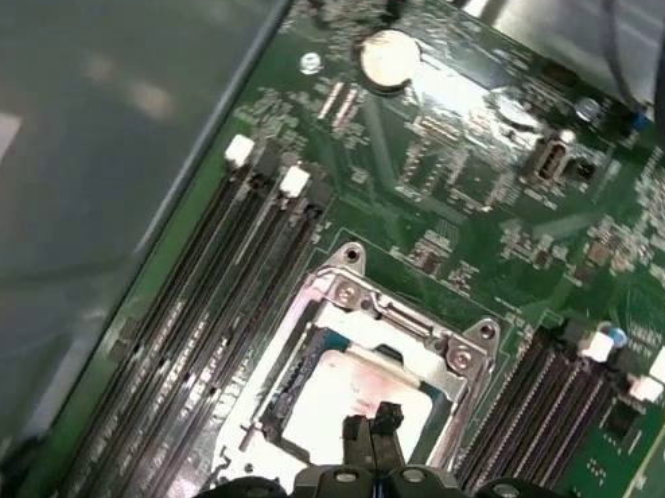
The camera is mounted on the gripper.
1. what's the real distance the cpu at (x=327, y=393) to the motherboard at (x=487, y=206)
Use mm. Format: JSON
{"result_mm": 88}
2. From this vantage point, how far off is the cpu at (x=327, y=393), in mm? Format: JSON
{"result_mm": 187}
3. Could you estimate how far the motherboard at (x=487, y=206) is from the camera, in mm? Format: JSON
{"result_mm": 193}
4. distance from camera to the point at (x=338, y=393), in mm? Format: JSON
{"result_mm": 187}
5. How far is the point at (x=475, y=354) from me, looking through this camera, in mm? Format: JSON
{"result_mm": 190}
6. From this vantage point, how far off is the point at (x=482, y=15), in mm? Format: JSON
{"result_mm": 204}
